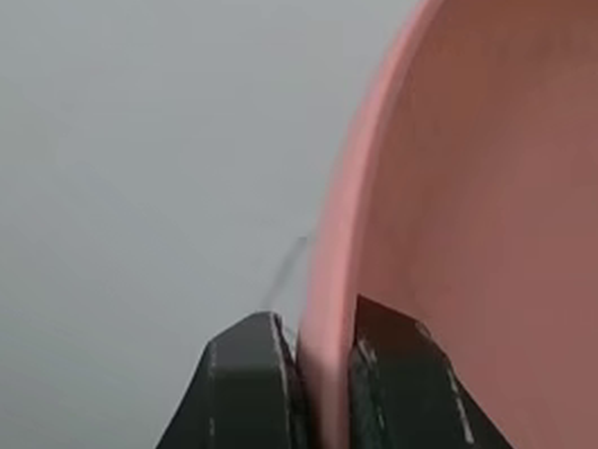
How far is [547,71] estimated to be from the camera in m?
0.151

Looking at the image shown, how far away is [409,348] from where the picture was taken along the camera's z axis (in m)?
0.078

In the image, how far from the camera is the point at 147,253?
0.850 metres

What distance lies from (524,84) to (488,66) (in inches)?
0.45

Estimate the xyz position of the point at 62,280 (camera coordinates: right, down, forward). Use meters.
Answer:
(-0.249, 0.060, 0.918)

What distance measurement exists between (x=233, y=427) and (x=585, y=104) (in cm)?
11.1

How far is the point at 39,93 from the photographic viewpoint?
0.782m

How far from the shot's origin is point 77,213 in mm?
846

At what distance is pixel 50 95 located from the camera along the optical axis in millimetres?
780

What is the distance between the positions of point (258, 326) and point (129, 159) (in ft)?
2.380

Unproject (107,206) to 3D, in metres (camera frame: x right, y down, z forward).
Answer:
(-0.181, -0.016, 0.829)

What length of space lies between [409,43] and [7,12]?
722mm

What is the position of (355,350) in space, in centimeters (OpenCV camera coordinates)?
(0.5, 1.1, 7.8)

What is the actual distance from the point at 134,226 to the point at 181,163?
94 millimetres

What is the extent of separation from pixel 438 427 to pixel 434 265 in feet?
0.186

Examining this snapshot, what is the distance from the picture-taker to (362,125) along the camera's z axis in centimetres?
9.3

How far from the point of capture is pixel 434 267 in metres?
0.125

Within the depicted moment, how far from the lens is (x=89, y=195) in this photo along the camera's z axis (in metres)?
0.829
